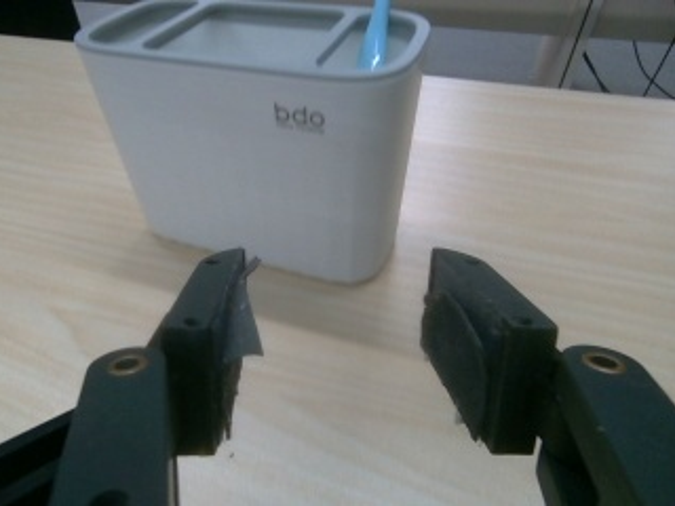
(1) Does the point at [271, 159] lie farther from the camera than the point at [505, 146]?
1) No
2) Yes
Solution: 1)
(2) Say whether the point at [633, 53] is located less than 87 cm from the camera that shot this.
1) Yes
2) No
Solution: 2)
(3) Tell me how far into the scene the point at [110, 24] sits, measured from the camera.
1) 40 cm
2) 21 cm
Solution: 2)
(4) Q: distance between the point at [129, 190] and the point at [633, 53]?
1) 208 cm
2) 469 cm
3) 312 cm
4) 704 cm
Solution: 1)
